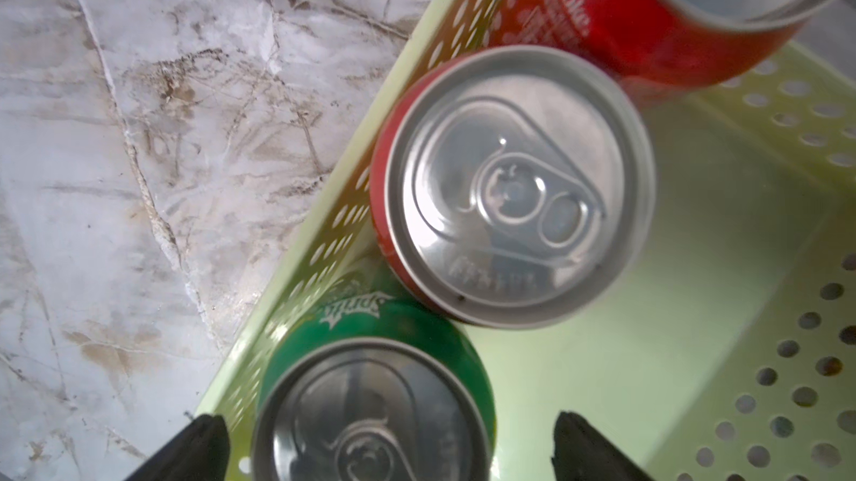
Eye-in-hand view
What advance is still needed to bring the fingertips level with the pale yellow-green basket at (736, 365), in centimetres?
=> 7.0 centimetres
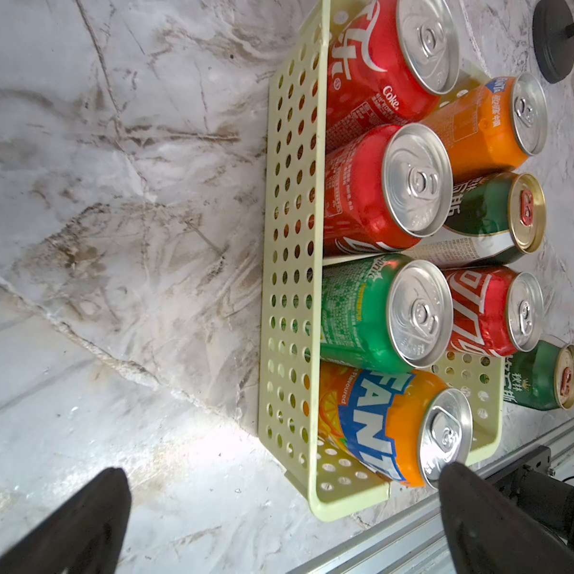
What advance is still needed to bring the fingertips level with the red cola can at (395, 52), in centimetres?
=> 14.1 centimetres
